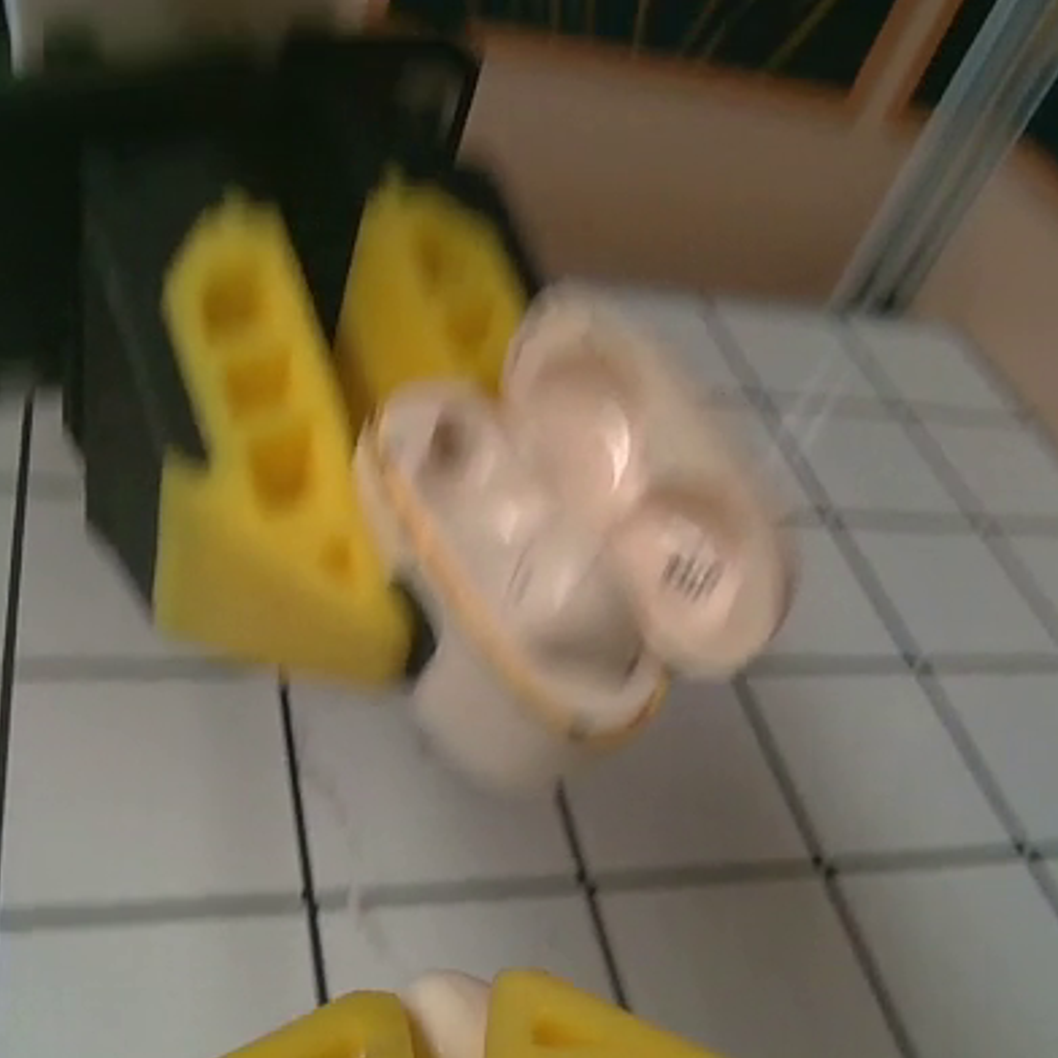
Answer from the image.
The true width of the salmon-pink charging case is 1.7 in.
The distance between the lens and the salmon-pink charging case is 5.1 in.
